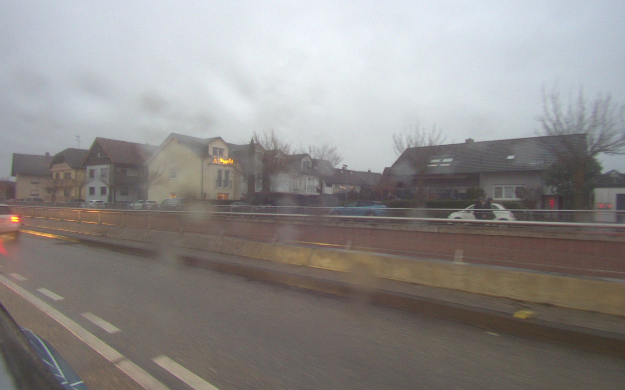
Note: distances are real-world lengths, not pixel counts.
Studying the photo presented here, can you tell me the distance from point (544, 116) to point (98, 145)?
184ft

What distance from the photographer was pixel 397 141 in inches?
636

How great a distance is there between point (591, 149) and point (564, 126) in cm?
126

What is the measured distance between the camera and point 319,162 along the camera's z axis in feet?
58.8

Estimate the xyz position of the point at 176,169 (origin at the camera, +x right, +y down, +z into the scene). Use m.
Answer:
(-16.08, -2.87, 39.95)

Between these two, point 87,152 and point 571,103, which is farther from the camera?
point 87,152

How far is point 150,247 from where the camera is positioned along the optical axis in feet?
32.5

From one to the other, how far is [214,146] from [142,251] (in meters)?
31.6

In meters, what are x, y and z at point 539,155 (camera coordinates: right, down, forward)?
(21.01, -3.38, 29.48)

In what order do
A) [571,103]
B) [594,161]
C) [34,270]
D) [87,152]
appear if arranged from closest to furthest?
[34,270] < [594,161] < [571,103] < [87,152]

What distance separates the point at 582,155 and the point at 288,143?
28.2 metres

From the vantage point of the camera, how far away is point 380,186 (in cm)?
3421

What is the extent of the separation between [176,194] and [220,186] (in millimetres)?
5599

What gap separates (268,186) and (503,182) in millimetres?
23073

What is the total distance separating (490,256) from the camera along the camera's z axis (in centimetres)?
1198

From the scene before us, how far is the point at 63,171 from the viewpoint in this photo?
56.1m

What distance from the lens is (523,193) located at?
95.5 feet

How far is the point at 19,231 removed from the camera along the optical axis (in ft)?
39.3

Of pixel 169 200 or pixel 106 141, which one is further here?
pixel 106 141

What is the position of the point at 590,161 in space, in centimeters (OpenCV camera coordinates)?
(1044, -117, 1198)

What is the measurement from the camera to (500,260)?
11.8 metres

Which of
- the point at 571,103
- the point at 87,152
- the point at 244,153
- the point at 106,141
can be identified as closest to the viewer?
the point at 571,103

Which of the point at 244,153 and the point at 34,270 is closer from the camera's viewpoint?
the point at 34,270
